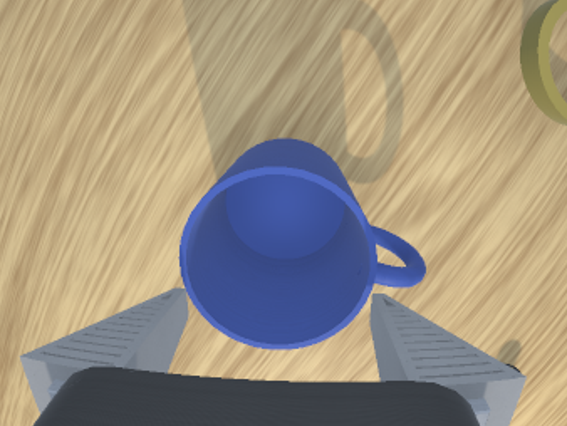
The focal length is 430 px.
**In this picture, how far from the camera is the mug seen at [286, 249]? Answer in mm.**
279 mm.

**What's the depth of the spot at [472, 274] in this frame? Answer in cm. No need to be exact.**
28 cm.

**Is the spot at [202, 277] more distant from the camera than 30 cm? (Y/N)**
N.

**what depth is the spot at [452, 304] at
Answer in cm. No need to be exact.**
29 cm.

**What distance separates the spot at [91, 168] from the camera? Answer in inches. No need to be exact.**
11 in.

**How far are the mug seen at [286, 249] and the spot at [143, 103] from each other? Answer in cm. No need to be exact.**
13 cm.

